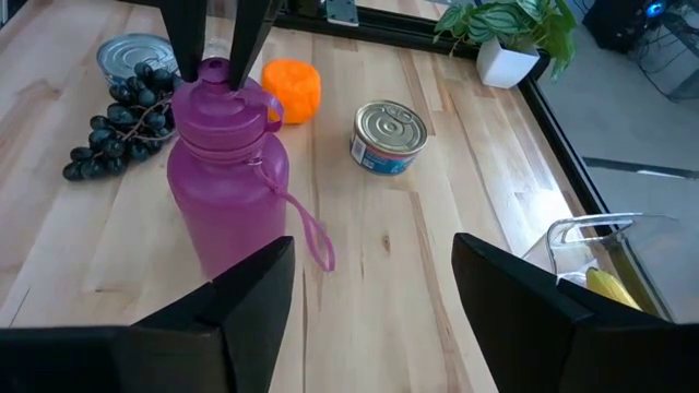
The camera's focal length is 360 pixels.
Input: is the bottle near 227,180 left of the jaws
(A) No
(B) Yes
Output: B
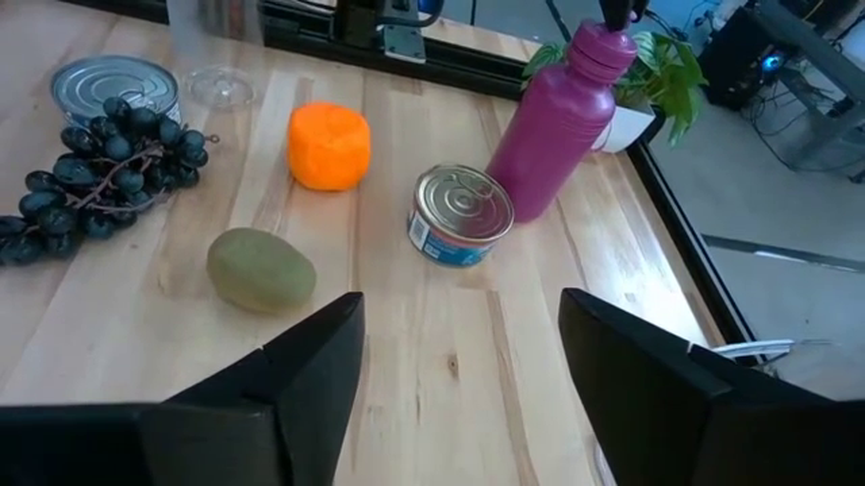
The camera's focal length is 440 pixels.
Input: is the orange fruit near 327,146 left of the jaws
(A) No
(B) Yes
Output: B
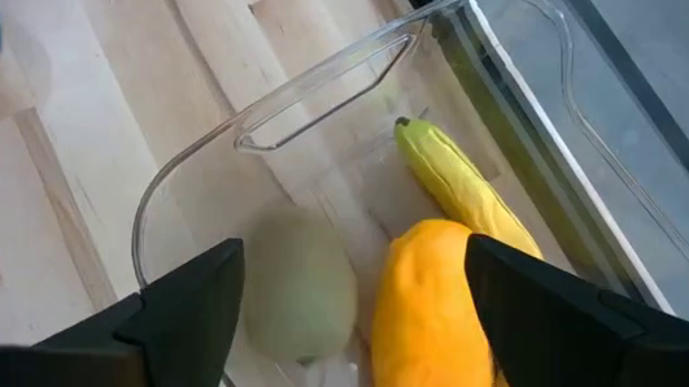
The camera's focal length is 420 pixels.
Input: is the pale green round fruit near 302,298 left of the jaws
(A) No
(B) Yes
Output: B
